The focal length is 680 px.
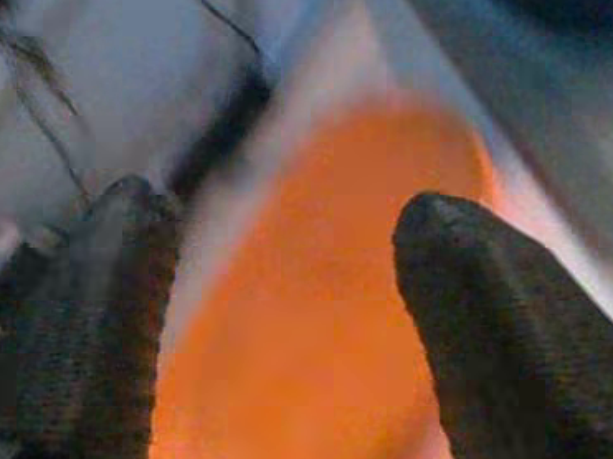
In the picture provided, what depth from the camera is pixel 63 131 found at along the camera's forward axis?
0.662 metres

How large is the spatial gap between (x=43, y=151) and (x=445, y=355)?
2.186 ft

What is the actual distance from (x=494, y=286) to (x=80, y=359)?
1.73 inches

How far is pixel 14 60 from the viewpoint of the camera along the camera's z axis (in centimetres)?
59.8

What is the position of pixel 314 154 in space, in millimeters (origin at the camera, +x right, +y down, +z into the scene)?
(4, -41, 368)

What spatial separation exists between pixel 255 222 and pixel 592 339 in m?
0.329

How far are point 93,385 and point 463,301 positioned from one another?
1.67 inches

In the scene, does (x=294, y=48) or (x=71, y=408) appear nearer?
(x=71, y=408)

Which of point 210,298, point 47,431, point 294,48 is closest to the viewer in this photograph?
point 47,431

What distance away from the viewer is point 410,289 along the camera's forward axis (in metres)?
0.097

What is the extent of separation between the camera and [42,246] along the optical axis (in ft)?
2.198

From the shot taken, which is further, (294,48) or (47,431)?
(294,48)

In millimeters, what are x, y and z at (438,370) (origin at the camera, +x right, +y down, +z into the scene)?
(16, 18, 88)

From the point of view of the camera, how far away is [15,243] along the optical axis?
2.181 ft

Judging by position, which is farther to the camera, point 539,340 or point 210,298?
point 210,298

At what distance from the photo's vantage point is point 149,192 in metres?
0.096

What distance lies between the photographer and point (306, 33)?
0.611m

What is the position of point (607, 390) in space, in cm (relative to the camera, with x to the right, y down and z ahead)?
(2.7, 1.4, 6.5)

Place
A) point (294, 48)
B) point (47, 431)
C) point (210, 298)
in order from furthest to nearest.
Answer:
point (294, 48) → point (210, 298) → point (47, 431)

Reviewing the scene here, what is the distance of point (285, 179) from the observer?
1.261ft

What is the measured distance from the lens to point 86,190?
0.704m
